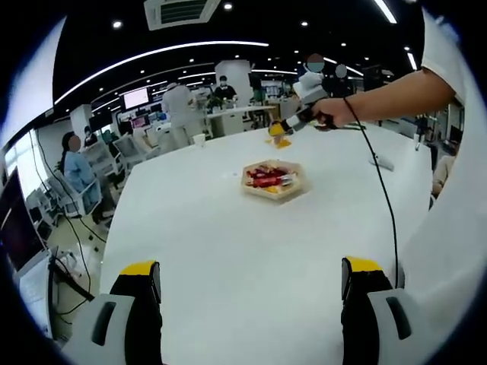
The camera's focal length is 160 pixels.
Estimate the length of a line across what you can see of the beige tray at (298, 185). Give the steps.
Real span ≈ 20.5 cm
Edge pixels: (242, 174), (305, 185)
Span in the image = √((305 - 242)² + (185 - 174)²) = 64 px
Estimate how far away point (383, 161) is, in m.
0.520
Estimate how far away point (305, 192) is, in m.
0.443
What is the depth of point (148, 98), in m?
2.097
